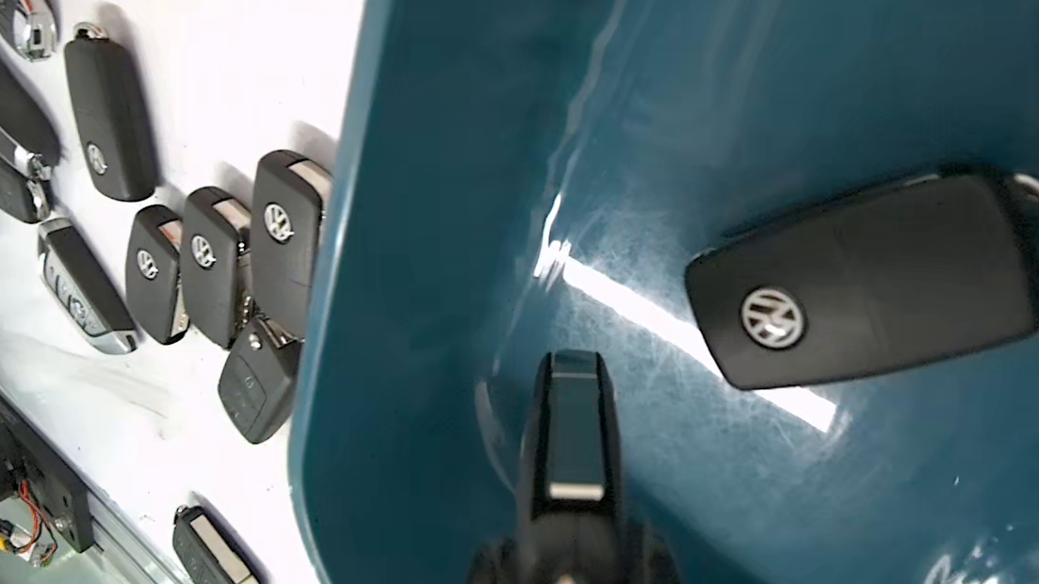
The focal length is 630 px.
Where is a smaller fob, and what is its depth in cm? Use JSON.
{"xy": [104, 77], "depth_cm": 25.6}
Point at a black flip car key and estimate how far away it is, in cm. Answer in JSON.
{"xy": [895, 277], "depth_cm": 11.8}
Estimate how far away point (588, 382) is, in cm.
10.7
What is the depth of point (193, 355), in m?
0.313
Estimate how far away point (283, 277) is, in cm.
22.5
